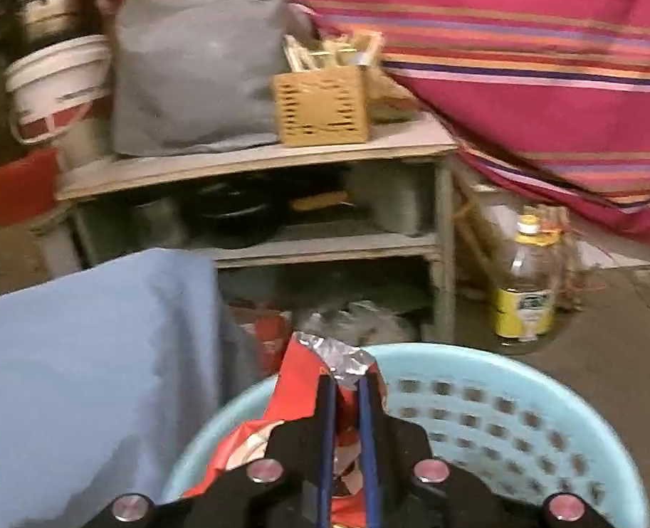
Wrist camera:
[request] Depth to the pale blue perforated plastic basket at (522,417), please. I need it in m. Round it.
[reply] 0.25 m
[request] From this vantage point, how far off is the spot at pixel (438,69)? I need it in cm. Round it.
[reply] 91 cm
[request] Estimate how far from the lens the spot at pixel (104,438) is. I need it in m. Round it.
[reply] 0.26 m
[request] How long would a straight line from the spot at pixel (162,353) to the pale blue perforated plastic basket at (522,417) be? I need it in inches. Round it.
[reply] 11 in
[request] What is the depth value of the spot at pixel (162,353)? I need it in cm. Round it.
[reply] 35 cm
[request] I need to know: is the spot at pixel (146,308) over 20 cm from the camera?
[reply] Yep
